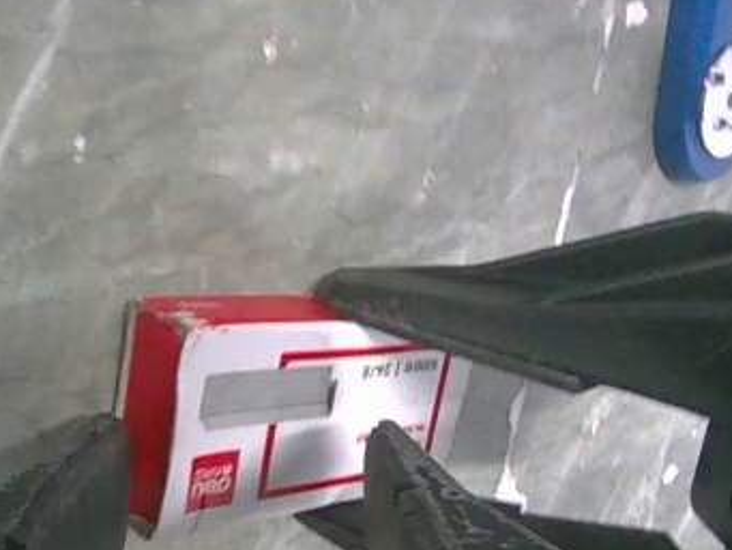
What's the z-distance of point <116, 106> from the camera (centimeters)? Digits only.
14.2
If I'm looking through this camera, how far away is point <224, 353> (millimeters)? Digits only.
148
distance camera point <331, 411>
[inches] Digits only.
6.6
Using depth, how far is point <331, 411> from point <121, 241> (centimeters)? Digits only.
4.9
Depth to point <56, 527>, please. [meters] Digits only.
0.095
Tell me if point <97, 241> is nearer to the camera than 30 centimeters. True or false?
true
